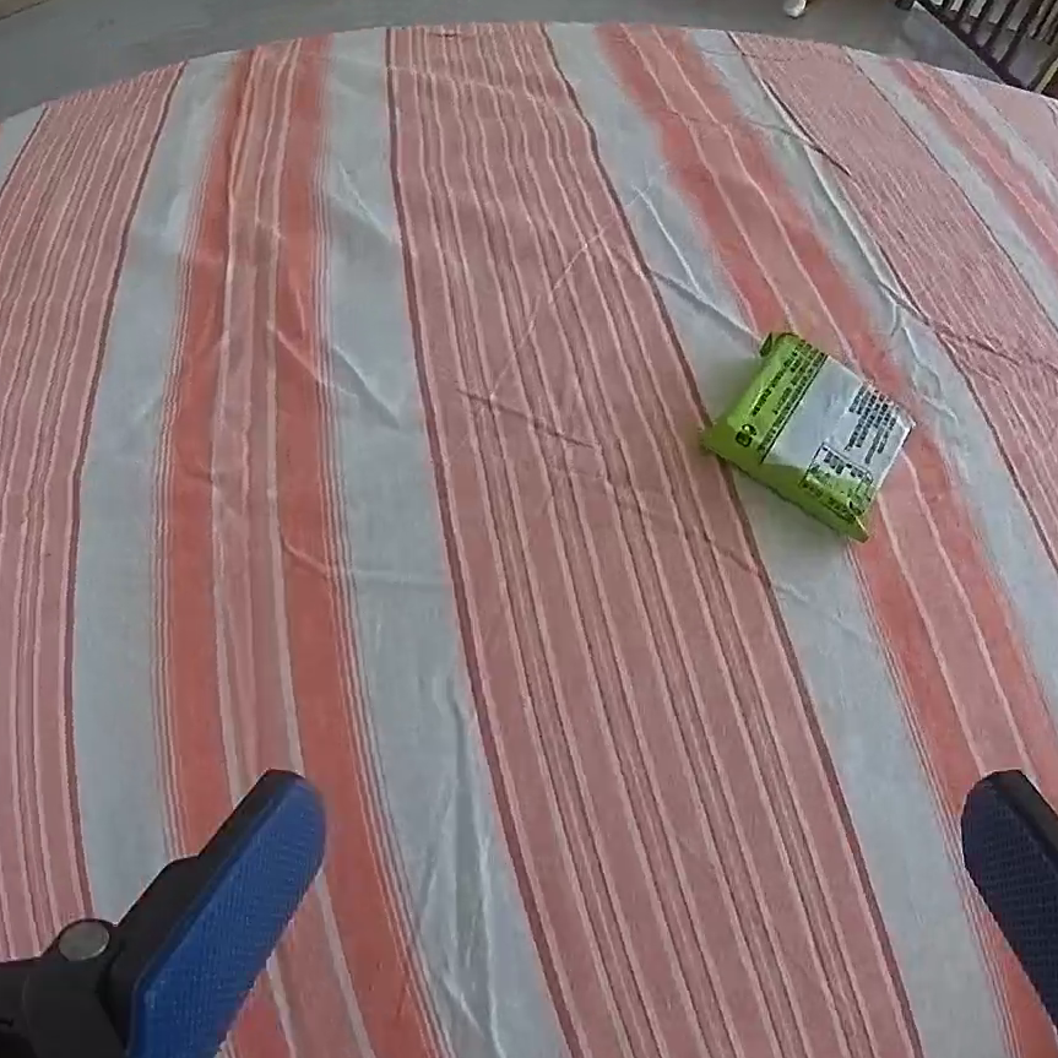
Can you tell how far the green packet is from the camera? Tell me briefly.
Estimated at 21.7cm.
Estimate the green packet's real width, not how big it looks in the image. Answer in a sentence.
I'd say 4.9cm.
